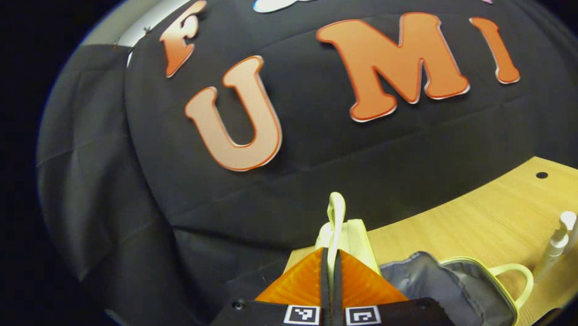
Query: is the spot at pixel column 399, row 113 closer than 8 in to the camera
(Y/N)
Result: N.
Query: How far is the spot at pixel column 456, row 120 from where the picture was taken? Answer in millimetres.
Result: About 453 mm.
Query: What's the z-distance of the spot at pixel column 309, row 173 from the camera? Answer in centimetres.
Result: About 60.6 cm.
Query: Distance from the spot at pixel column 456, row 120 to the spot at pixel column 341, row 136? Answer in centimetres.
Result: About 40.0 cm.
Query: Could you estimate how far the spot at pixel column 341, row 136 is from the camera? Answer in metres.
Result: About 0.544 m.
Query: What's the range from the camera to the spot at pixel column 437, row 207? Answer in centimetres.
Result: About 57.7 cm.
